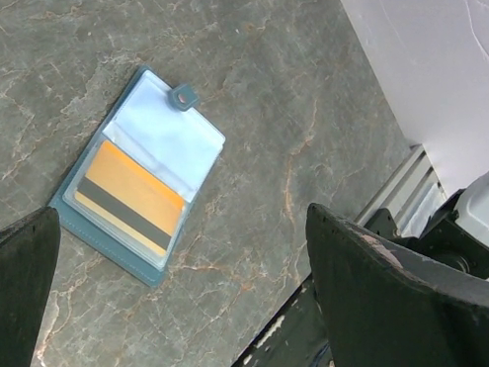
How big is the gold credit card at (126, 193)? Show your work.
Actual size ~ 8.6 cm
Edges: (87, 169), (177, 225)
Apparent size = sqrt((177 - 87)**2 + (225 - 169)**2) = 106 px
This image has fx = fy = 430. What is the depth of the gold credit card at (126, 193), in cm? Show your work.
Depth = focal length * actual size / apparent size = 430 * 8.6 / 106 = 34.9 cm
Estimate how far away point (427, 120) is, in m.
0.69
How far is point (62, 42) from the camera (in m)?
0.33
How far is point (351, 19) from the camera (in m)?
0.66
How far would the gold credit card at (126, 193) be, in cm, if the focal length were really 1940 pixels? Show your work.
Depth = focal length * actual size / apparent size = 1940 * 8.6 / 106 = 157.4 cm
